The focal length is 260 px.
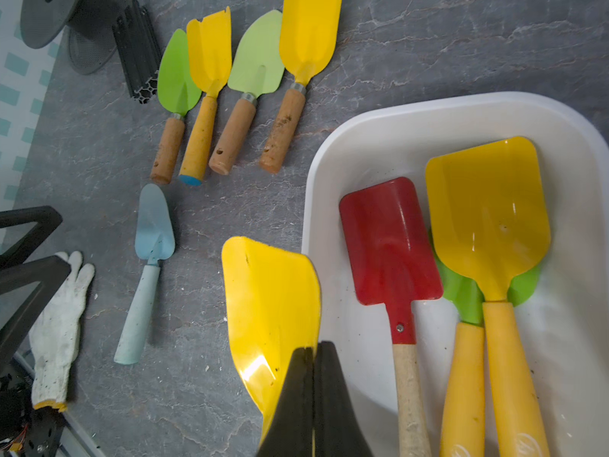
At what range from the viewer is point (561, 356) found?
15.0 cm

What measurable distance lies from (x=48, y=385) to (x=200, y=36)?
1.641ft

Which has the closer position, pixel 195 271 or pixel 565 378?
pixel 565 378

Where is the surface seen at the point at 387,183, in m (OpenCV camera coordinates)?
(0.067, -0.034, 0.203)

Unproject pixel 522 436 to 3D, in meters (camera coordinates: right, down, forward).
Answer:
(0.127, 0.112, 0.148)

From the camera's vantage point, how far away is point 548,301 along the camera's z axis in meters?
0.16

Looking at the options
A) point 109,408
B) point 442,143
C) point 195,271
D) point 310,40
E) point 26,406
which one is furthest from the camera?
point 26,406

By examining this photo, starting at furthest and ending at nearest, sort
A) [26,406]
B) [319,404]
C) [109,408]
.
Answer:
[26,406], [109,408], [319,404]

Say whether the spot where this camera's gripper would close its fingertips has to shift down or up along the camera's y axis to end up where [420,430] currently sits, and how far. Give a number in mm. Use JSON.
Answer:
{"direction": "down", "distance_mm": 73}

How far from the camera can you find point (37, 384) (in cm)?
39.1

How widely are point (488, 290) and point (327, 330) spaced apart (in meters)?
0.12

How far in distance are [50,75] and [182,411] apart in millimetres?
714

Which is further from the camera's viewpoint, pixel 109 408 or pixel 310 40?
pixel 109 408

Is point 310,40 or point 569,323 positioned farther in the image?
point 310,40

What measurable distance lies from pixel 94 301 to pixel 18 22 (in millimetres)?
555

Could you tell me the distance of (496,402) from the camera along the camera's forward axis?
6.26 inches

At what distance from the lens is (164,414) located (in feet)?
1.01

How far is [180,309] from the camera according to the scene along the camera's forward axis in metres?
0.32

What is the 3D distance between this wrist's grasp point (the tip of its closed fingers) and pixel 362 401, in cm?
15.3

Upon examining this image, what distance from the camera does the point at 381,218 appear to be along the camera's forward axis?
0.671 ft

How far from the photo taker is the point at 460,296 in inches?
7.28

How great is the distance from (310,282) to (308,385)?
0.118 ft

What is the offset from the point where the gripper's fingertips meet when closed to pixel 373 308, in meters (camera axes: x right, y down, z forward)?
(0.056, 0.015, 0.123)

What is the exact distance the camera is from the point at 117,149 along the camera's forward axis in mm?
405

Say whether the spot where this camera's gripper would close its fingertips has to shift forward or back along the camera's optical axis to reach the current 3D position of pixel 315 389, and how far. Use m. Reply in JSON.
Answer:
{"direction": "back", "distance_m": 0.020}

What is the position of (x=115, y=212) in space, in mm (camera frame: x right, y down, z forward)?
(-282, -23, 390)

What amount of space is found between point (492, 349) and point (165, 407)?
0.34 metres
